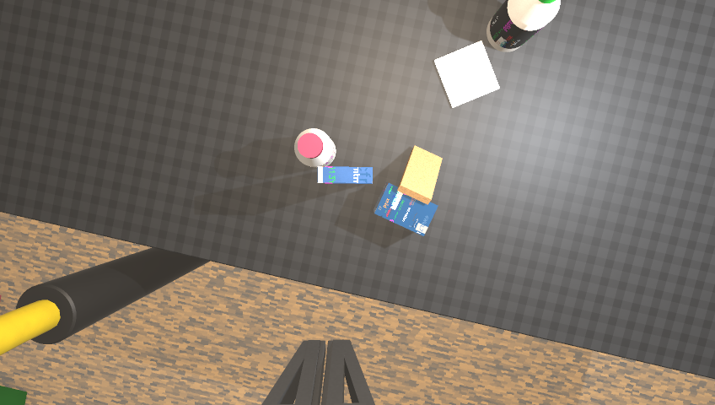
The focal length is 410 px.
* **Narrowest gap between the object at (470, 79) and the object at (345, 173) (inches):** 5.8
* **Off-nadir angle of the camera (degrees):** 3
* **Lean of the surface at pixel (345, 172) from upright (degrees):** 90
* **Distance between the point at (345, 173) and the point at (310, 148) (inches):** 2.5
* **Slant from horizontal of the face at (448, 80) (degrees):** 0
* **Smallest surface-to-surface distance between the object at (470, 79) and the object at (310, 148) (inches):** 6.9
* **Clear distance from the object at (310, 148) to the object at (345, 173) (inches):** 0.2
